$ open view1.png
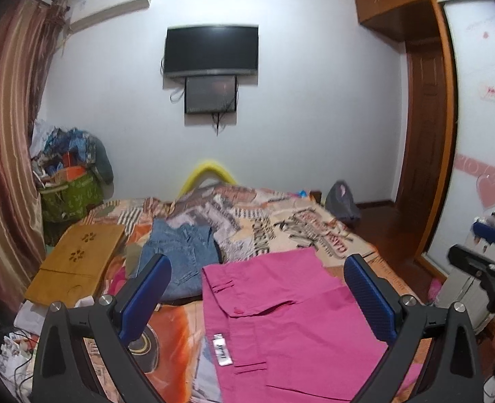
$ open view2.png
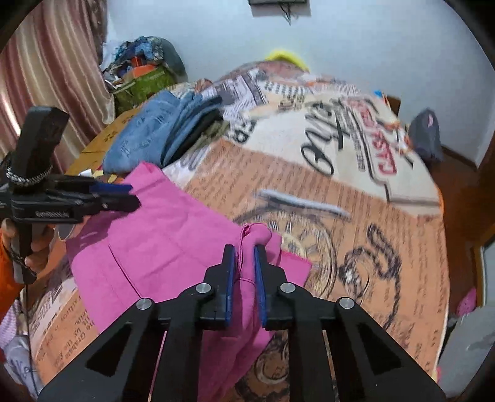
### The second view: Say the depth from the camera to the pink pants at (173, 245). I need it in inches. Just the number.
6.2

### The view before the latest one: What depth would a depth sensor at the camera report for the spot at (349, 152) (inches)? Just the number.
71.0

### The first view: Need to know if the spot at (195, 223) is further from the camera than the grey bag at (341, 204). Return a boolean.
False

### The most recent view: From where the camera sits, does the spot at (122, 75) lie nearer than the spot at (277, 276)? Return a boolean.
False

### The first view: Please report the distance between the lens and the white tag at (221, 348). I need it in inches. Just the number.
10.5

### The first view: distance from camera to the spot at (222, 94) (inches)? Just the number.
54.1

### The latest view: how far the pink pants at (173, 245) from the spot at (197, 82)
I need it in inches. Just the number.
39.5

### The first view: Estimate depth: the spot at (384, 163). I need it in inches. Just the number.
75.6

